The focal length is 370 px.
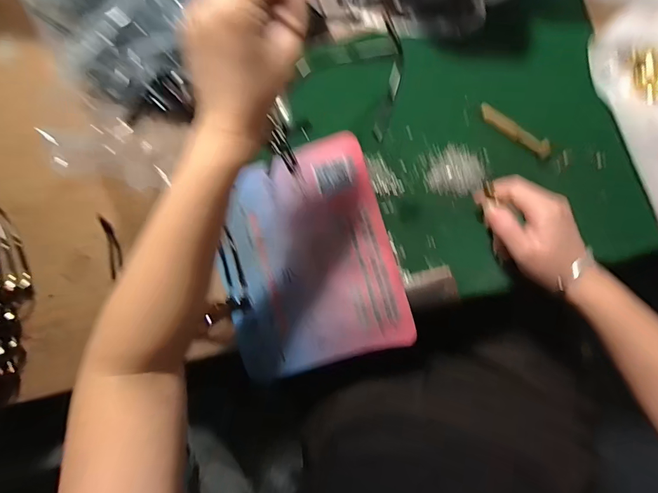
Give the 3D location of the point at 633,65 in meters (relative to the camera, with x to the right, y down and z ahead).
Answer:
(0.303, -0.180, 0.368)

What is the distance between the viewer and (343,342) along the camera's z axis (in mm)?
410

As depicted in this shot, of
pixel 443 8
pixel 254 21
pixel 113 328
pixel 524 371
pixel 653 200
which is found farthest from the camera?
pixel 524 371

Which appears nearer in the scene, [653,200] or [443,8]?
[653,200]

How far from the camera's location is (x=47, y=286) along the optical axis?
18.61 inches

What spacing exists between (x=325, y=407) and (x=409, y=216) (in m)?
0.28

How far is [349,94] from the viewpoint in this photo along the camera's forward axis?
42.8 cm

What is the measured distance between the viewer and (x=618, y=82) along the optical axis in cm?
37.0

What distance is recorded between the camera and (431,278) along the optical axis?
39.5cm

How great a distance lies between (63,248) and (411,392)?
0.49 m

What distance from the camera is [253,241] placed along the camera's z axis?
426 millimetres

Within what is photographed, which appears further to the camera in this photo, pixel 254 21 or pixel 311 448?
pixel 311 448

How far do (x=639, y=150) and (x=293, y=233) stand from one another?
35.8 centimetres

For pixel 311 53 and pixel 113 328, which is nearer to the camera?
pixel 113 328

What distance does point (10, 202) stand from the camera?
0.47 meters

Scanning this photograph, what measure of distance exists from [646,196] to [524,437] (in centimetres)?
29.5

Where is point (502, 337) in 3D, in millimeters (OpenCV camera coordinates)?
(218, 114, 467)

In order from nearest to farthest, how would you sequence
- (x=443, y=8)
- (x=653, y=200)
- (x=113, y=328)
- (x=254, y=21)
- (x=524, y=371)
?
(x=254, y=21) → (x=113, y=328) → (x=653, y=200) → (x=443, y=8) → (x=524, y=371)

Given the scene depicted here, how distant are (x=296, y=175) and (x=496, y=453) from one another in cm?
41.1

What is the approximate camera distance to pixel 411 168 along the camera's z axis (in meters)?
0.40

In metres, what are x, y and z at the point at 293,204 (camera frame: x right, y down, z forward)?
(-0.041, -0.048, 0.421)

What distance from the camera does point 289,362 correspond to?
0.41 m

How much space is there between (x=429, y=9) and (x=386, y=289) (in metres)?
0.31
